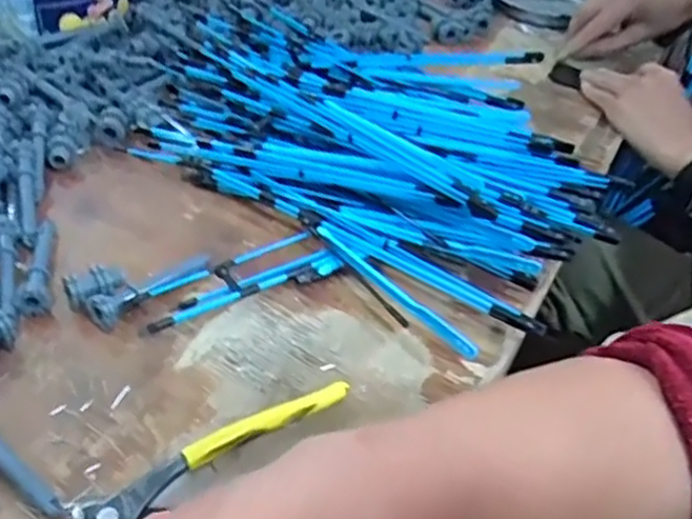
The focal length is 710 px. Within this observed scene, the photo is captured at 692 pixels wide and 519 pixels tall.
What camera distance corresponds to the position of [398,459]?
242mm

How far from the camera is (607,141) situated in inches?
28.03

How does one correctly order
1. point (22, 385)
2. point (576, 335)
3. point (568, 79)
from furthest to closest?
point (568, 79)
point (576, 335)
point (22, 385)

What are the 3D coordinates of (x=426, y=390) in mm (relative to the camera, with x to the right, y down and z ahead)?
(47, 78, 423)

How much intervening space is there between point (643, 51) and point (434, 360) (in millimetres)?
620

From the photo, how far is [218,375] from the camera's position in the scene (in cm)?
41.2

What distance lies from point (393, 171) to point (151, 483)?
285 mm

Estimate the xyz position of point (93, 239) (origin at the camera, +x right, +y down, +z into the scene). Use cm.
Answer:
(-18.0, -1.4, 49.1)

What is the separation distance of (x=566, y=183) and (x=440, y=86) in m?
0.192

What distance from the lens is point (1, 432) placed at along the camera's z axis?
1.171 ft

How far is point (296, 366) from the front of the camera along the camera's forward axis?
1.407 feet

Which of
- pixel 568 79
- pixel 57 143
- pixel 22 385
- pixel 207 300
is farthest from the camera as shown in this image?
pixel 568 79

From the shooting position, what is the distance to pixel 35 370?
0.396 metres

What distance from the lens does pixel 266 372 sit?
1.389 ft

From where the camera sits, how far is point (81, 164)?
1.920 feet

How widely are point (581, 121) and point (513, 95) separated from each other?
4.01 inches

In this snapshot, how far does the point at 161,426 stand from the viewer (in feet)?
1.235

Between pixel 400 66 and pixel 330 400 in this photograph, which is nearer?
pixel 330 400

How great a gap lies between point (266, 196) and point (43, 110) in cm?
21.5

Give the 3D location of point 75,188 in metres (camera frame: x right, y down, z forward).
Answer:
(-0.216, -0.056, 0.554)

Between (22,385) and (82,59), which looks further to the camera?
(82,59)

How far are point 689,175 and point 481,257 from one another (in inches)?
11.28

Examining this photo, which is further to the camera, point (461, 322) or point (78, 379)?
point (461, 322)
